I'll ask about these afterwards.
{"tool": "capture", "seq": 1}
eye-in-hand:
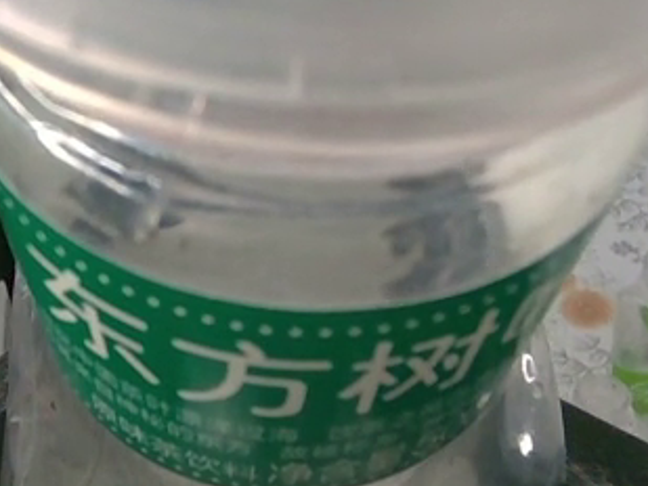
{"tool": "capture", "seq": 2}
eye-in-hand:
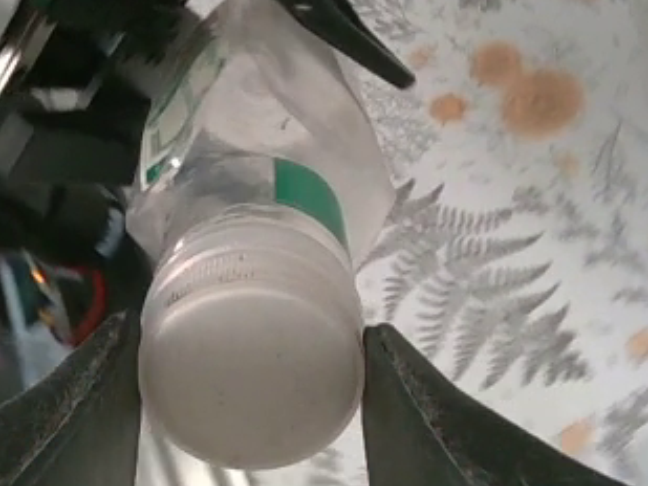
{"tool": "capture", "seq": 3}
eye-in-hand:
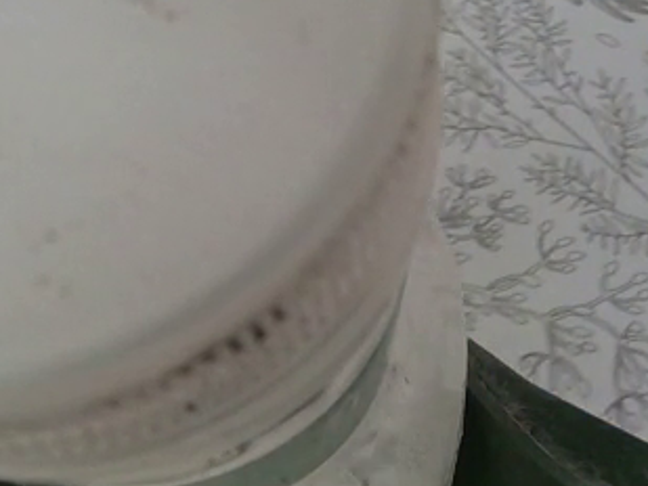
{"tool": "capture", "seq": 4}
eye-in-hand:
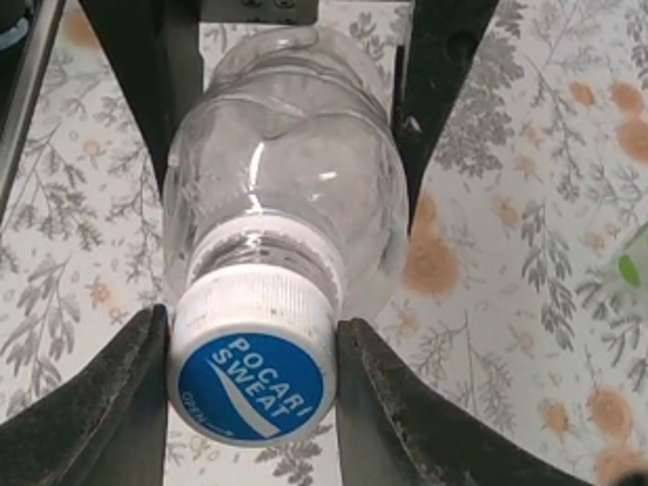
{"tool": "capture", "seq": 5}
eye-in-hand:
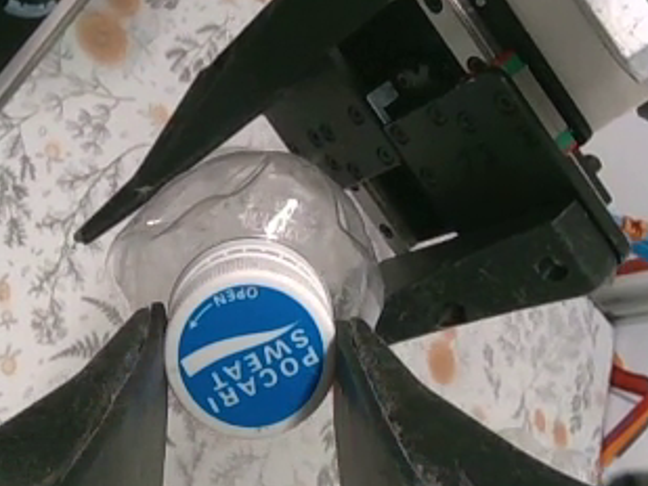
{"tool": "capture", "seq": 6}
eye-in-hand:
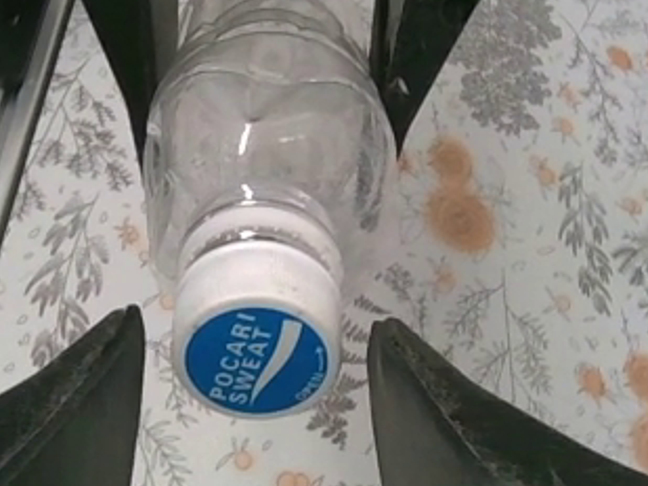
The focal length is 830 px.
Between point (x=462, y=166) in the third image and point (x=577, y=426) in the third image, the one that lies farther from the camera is point (x=462, y=166) in the third image.
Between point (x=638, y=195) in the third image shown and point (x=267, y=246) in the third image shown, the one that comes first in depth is point (x=267, y=246) in the third image shown.
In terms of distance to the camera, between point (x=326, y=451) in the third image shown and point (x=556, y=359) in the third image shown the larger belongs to point (x=556, y=359) in the third image shown.
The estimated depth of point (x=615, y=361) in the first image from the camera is fifty-one centimetres.
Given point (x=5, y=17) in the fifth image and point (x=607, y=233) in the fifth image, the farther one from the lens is point (x=5, y=17) in the fifth image.
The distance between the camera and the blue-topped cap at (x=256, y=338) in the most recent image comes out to fourteen centimetres.
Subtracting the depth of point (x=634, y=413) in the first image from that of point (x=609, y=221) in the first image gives twenty-two centimetres.
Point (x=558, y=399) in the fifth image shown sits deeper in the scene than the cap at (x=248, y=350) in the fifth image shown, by seventy-six centimetres.
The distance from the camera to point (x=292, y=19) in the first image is six centimetres.
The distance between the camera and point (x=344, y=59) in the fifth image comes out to twenty-four centimetres.
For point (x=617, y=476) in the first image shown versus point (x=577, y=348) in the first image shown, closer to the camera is point (x=617, y=476) in the first image shown.
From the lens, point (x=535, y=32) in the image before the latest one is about twenty-one centimetres away.
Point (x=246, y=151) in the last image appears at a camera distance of seventeen centimetres.
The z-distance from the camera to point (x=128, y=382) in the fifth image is eleven centimetres.
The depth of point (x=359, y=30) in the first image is six centimetres.
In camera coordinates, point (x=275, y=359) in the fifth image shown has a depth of twelve centimetres.
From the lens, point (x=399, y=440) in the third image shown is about ten centimetres away.
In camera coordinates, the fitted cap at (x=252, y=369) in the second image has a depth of thirteen centimetres.
